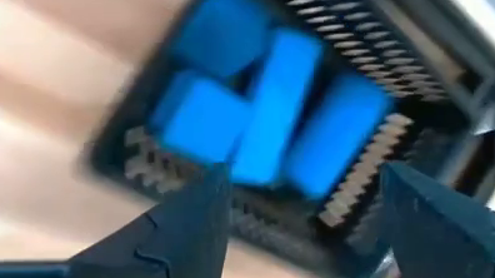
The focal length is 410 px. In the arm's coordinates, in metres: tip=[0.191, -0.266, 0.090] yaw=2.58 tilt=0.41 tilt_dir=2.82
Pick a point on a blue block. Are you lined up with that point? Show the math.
Blue block: pixel (279, 90)
Where the gripper would land: (232, 112)
Gap right in the picture ≈ 0.026 m
Gap up in the picture ≈ 0.006 m
Picture right, in the arm's axes = (cos(yaw), sin(yaw)) = (cos(2.58), sin(2.58)) = (-0.846, 0.533)
Picture up, in the arm's axes = (-sin(yaw), cos(yaw)) = (-0.533, -0.846)
Move = gap right · picture right + gap up · picture up = 0.026 · (-0.846, 0.533) + 0.006 · (-0.533, -0.846) = (-0.025, 0.009) m
Goal = tip + move = (0.191, -0.266) + (-0.025, 0.009) = (0.166, -0.257) m
Length of the move = √((-0.025)² + 0.009²) = 0.027 m
Lined up (within 0.02 m)? 0.027 ≥ 0.02, so no
